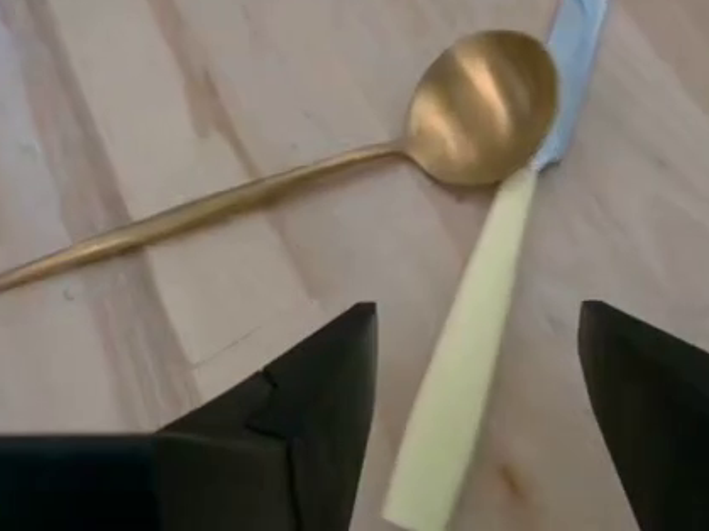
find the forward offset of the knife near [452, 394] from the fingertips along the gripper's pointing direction Around 3.8 centimetres to go.
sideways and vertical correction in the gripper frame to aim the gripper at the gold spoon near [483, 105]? Move 0.8 centimetres right and 3.1 centimetres up.
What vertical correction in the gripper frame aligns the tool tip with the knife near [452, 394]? Move the gripper 4.6 centimetres down.
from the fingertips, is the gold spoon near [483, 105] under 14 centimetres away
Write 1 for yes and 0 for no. 1
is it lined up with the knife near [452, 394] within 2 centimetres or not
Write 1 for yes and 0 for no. 0
